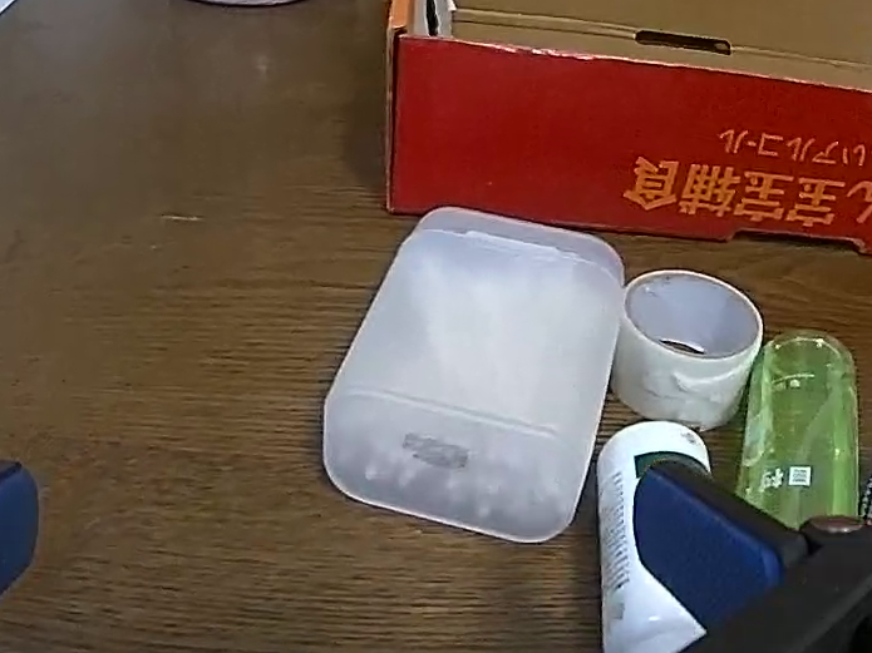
[request] please estimate depth for the cardboard box at pixel (673, 83)
Reply in plain English.
[reply] Somewhere near 0.301 meters.
[request] please estimate depth for the tape roll
Reply in plain English.
[reply] Somewhere near 0.242 meters.
[request] please estimate depth for the translucent plastic box at pixel (471, 384)
Reply in plain English.
[reply] Somewhere near 0.213 meters.
[request] What's the actual width across the translucent plastic box at pixel (471, 384)? Reply in plain English.
[reply] Close to 0.062 meters.
[request] how far is the translucent plastic box at pixel (471, 384) from the tape roll at pixel (694, 361) in real life
Reply in plain English.
[reply] That's roughly 0.073 meters.
